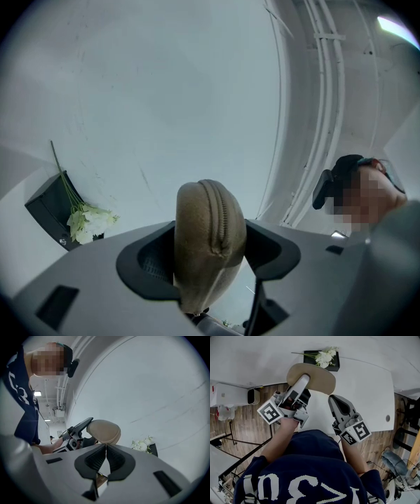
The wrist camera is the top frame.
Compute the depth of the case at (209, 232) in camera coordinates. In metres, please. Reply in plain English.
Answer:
In camera coordinates, the case at (209, 232) has a depth of 0.062 metres.
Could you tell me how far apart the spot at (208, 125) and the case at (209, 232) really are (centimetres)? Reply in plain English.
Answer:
A string stretched from the spot at (208, 125) to the case at (209, 232) would measure 43.1 centimetres.
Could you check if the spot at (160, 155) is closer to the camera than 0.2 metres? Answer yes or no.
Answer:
No.
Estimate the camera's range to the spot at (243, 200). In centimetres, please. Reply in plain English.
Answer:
From the viewpoint of this photo, the spot at (243, 200) is 90.0 centimetres away.
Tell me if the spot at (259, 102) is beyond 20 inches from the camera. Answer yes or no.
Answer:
Yes.
